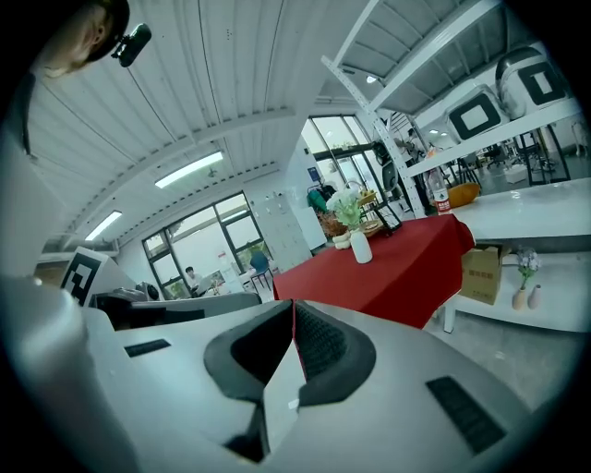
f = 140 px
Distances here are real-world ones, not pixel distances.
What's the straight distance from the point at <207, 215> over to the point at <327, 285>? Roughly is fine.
4.0m
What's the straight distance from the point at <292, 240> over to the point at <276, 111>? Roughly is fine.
2.6m
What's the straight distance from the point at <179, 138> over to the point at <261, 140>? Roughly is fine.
1.5m
